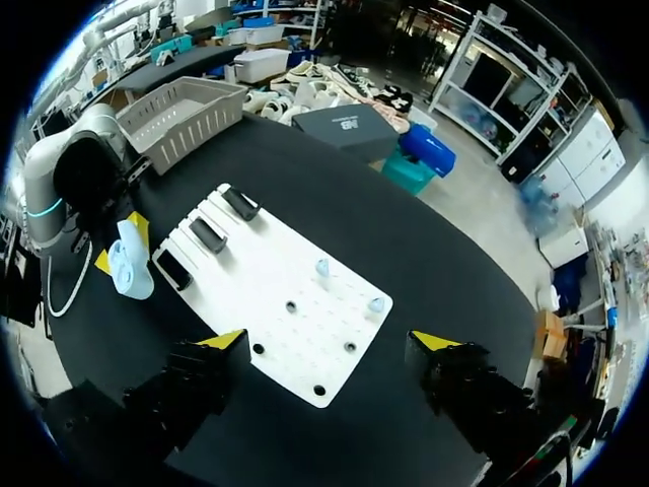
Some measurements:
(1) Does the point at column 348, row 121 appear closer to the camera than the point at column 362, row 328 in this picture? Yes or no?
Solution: No.
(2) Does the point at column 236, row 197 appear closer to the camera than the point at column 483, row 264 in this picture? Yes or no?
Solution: Yes.
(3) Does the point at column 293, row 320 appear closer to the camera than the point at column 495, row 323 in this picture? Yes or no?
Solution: Yes.
